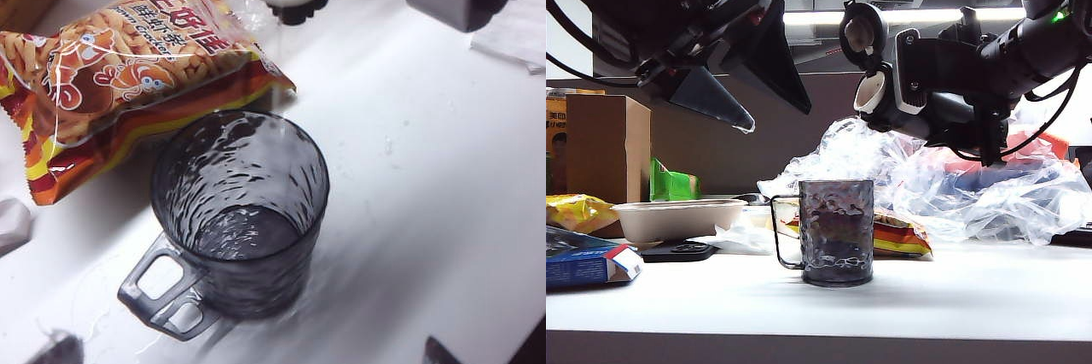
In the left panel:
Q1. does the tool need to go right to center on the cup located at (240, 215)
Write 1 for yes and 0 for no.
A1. 0

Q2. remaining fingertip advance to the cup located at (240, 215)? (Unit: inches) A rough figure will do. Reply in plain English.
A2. The axial distance from the jaws to the cup located at (240, 215) is 6 inches.

